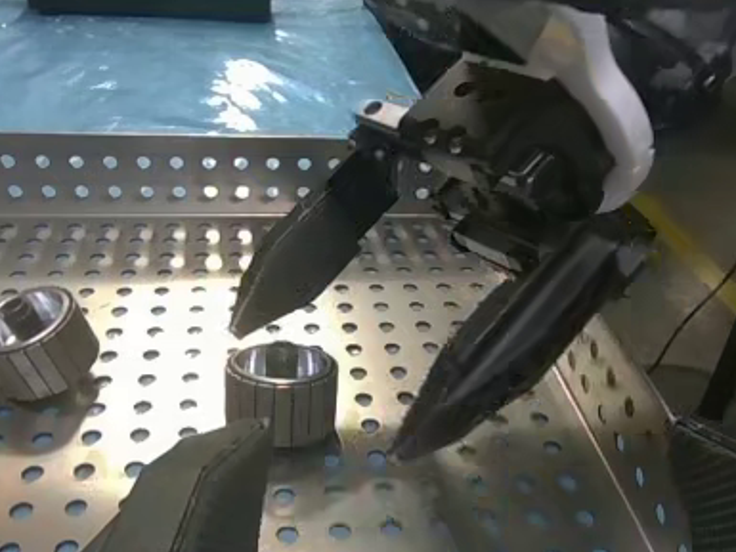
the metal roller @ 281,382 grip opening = 3.4 cm.
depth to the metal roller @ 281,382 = 22.1 cm.
